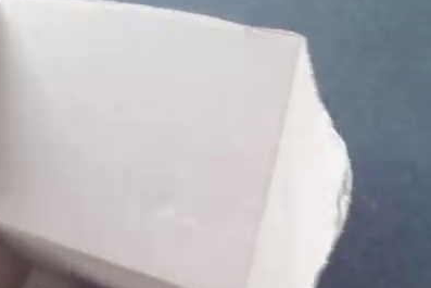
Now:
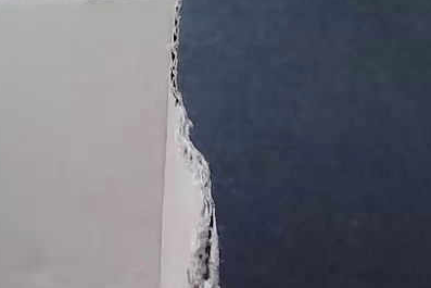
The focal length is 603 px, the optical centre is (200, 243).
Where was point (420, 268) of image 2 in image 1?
[420, 252]
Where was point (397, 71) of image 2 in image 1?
[416, 98]
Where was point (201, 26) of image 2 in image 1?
hidden
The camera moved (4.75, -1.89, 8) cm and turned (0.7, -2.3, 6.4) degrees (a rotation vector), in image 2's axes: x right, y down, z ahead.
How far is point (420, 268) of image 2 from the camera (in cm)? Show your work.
Match in image 1: (420, 252)
Lens distortion: too large to triangulate
Estimated depth: about 27.8 cm
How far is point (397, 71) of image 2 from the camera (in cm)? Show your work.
Match in image 1: (416, 98)
Lens distortion: too large to triangulate
Estimated depth: about 32.2 cm
